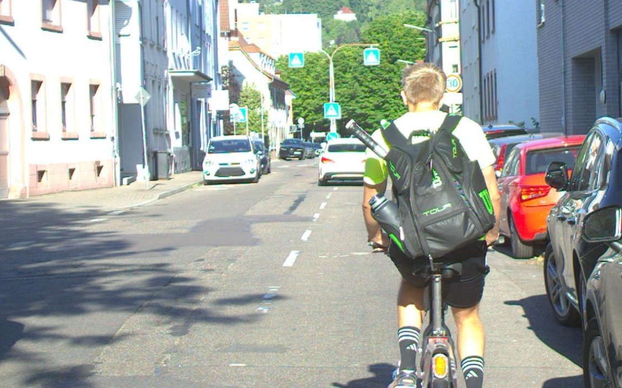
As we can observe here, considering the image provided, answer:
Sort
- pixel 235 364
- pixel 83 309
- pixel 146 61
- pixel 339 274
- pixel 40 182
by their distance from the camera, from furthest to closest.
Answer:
pixel 146 61, pixel 40 182, pixel 339 274, pixel 83 309, pixel 235 364

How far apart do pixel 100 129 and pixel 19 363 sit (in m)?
42.2

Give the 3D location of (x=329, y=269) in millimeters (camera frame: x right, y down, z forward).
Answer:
(203, 840, 21111)

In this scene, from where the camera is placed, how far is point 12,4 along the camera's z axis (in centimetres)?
4843

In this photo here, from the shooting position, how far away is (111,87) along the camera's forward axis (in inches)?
2223

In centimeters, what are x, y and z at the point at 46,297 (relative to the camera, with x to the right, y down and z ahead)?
(-255, 100, 1815)

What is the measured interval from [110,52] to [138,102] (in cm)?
876

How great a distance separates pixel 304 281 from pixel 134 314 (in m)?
3.37

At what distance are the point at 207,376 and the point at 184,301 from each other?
5099 millimetres

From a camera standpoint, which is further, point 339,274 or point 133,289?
point 339,274

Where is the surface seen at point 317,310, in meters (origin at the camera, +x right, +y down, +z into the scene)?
(0.06, 1.01, 16.39)

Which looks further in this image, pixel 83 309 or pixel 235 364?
pixel 83 309

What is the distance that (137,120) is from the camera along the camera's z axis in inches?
2536

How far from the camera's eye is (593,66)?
43.2 metres

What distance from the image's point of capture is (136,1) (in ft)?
197

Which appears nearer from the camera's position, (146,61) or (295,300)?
(295,300)

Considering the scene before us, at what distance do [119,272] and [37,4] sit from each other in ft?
97.4

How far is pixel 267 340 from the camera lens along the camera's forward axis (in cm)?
1404

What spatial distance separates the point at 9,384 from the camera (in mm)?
11861

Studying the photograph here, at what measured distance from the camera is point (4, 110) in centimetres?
4788

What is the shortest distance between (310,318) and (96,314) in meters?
1.92

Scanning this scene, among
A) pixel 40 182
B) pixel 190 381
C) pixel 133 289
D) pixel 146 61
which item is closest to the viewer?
pixel 190 381

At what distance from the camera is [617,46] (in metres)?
39.2
